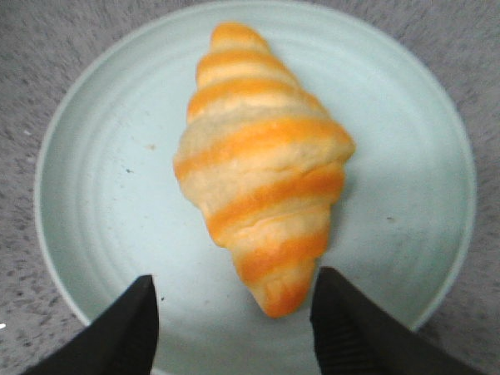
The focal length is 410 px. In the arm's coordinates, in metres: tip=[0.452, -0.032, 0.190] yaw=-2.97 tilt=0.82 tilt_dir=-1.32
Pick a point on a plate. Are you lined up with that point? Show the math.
Plate: pixel (116, 220)
Going straight down, the gripper lands at: (252, 331)
Offset right in the image ≈ -0.068 m
Offset up in the image ≈ 0.057 m
Image right, in the arm's axes = (cos(yaw), sin(yaw)) = (cos(-2.97), sin(-2.97)) = (-0.985, -0.171)
Image up, in the arm's axes = (-sin(yaw), cos(yaw)) = (0.171, -0.985)
Move = offset right · image right + offset up · image up = -0.068 · (-0.985, -0.171) + 0.057 · (0.171, -0.985) = (0.077, -0.045) m
Goal = tip + move = (0.452, -0.032) + (0.077, -0.045) = (0.529, -0.077) m
Distance to move = √(0.077² + (-0.045)²) = 0.089 m
Lined up (within 0.02 m)? 0.089 ≥ 0.02, so no
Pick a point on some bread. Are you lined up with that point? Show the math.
Bread: pixel (262, 154)
Going straight down, the gripper lands at: (252, 331)
Offset right in the image ≈ 0.009 m
Offset up in the image ≈ 0.066 m
Image right, in the arm's axes = (cos(yaw), sin(yaw)) = (cos(-2.97), sin(-2.97)) = (-0.985, -0.171)
Image up, in the arm's axes = (-sin(yaw), cos(yaw)) = (0.171, -0.985)
Move = offset right · image right + offset up · image up = 0.009 · (-0.985, -0.171) + 0.066 · (0.171, -0.985) = (0.002, -0.067) m
Goal = tip + move = (0.452, -0.032) + (0.002, -0.067) = (0.454, -0.099) m
Distance to move = √(0.002² + (-0.067)²) = 0.067 m
Lined up (within 0.02 m)? 0.067 ≥ 0.02, so no
